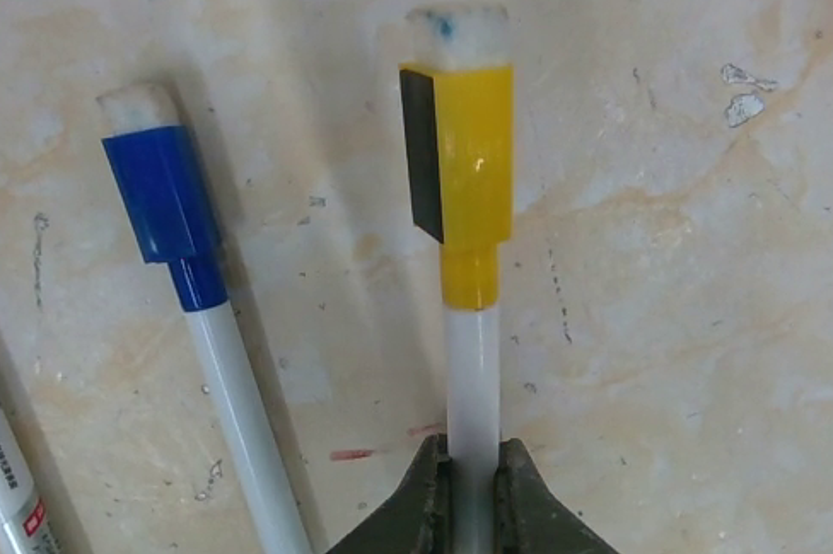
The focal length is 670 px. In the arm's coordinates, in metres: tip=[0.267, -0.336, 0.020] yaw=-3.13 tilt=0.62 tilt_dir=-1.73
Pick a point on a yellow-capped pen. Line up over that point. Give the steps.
Yellow-capped pen: pixel (470, 355)
Going straight down, the gripper lands at: (479, 456)
Offset right in the picture ≈ -0.005 m
Offset up in the picture ≈ 0.032 m
Picture right, in the arm's axes = (cos(yaw), sin(yaw)) = (cos(-3.13), sin(-3.13)) = (-1.000, -0.012)
Picture up, in the arm's axes = (-sin(yaw), cos(yaw)) = (0.012, -1.000)
Move = offset right × picture right + offset up × picture up = -0.005 × (-1.000, -0.012) + 0.032 × (0.012, -1.000) = (0.005, -0.032) m
Target = tip + move = (0.267, -0.336) + (0.005, -0.032) = (0.272, -0.368) m
Distance to move = √(0.005² + (-0.032)²) = 0.032 m
Lined up to begin with (within 0.02 m)? 0.032 ≥ 0.02, so no
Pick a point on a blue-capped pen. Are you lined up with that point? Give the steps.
Blue-capped pen: pixel (210, 355)
Going straight down, the gripper lands at: (479, 456)
Offset right in the picture ≈ -0.054 m
Offset up in the picture ≈ 0.027 m
Picture right, in the arm's axes = (cos(yaw), sin(yaw)) = (cos(-3.13), sin(-3.13)) = (-1.000, -0.012)
Picture up, in the arm's axes = (-sin(yaw), cos(yaw)) = (0.012, -1.000)
Move = offset right × picture right + offset up × picture up = -0.054 × (-1.000, -0.012) + 0.027 × (0.012, -1.000) = (0.054, -0.026) m
Target = tip + move = (0.267, -0.336) + (0.054, -0.026) = (0.321, -0.362) m
Distance to move = √(0.054² + (-0.026)²) = 0.060 m
Lined up (within 0.02 m)? 0.060 ≥ 0.02, so no
